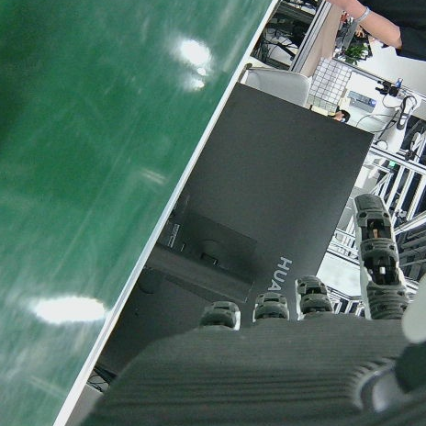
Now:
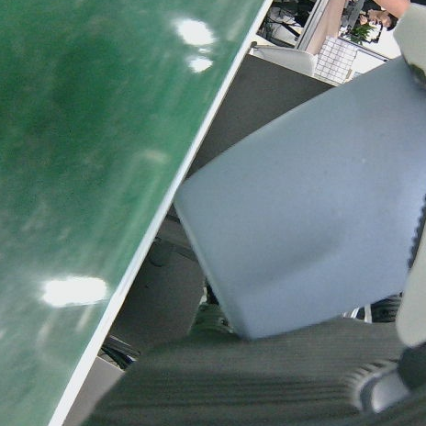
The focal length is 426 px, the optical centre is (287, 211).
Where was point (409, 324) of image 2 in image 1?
on the gripper
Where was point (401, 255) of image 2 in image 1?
hidden
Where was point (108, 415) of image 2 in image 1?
on the gripper
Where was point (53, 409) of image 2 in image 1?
out of view
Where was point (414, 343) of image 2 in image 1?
on the gripper
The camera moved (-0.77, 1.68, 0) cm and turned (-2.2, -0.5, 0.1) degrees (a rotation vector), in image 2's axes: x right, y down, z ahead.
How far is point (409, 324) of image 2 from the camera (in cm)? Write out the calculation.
Match in image 1: it moves with the camera, so can't triangulate
Estimated depth ≈ 7.8 cm
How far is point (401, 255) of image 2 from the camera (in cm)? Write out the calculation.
Match in image 1: hidden, so can't triangulate
Estimated depth ≈ 11.8 cm
